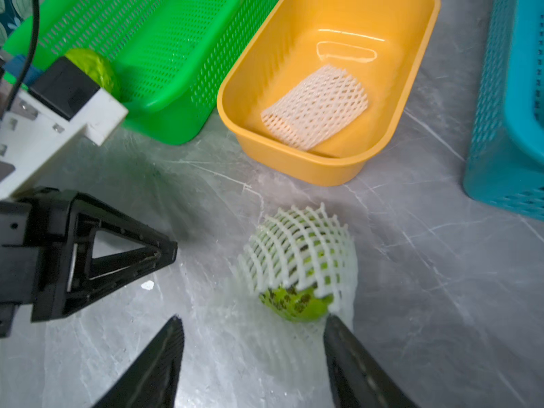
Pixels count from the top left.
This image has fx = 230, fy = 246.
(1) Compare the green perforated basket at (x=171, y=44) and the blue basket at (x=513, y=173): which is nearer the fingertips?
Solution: The blue basket.
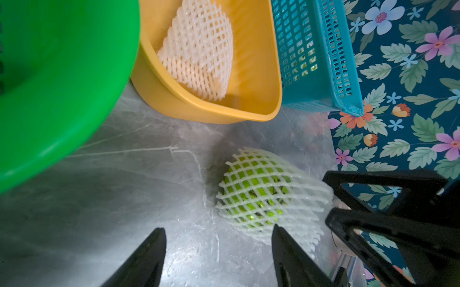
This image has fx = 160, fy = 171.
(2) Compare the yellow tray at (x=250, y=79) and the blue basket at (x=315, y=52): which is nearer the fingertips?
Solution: The yellow tray.
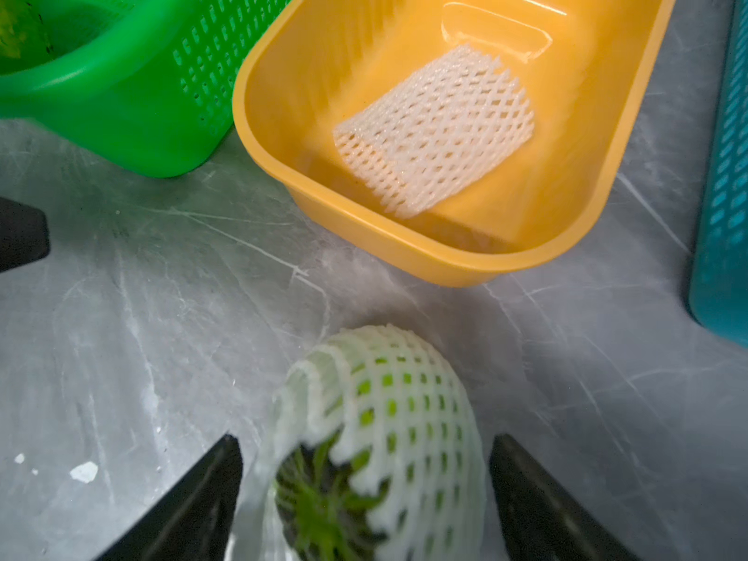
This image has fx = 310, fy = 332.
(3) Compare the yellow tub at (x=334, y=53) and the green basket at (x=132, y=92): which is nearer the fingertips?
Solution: The green basket.
